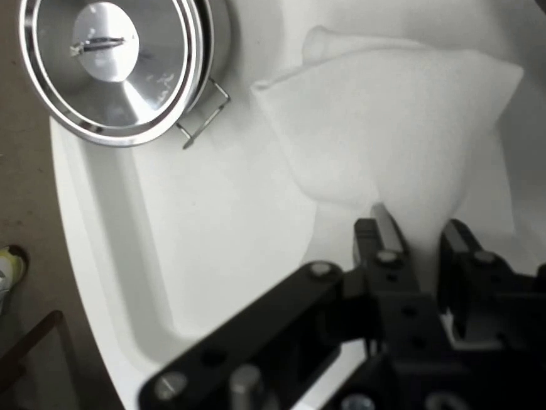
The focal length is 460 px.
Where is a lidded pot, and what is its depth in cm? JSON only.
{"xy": [114, 53], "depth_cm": 22.9}
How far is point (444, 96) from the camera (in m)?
0.14
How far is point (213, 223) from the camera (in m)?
0.29
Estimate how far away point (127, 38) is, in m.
0.23
